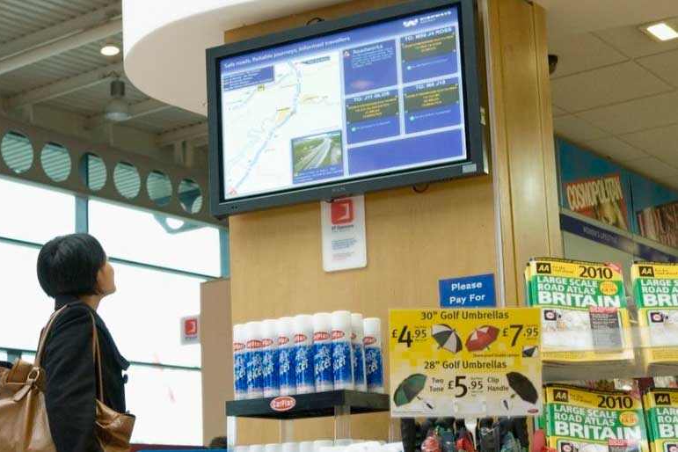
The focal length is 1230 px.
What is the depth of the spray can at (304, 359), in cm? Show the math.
Endpoints: (302, 314), (305, 393)
Real span ≈ 24.2 cm
Span in pixels = sqrt((305 - 302)^2 + (393 - 314)^2) = 79 px
Depth = focal length * real span / span in pixels = 1230 * 24.2 / 79 = 376.8 cm
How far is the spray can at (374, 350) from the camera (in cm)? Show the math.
Endpoints: (371, 317), (375, 391)
Real span ≈ 23.6 cm
Span in pixels = sqrt((375 - 371)^2 + (391 - 317)^2) = 74 px
Depth = focal length * real span / span in pixels = 1230 * 23.6 / 74 = 392.3 cm
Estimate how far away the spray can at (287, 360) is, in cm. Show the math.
Endpoints: (283, 317), (287, 395)
Real span ≈ 24.1 cm
Span in pixels = sqrt((287 - 283)^2 + (395 - 317)^2) = 78 px
Depth = focal length * real span / span in pixels = 1230 * 24.1 / 78 = 380.0 cm
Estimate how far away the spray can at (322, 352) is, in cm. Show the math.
Endpoints: (321, 313), (324, 391)
Real span ≈ 23.8 cm
Span in pixels = sqrt((324 - 321)^2 + (391 - 313)^2) = 78 px
Depth = focal length * real span / span in pixels = 1230 * 23.8 / 78 = 375.3 cm
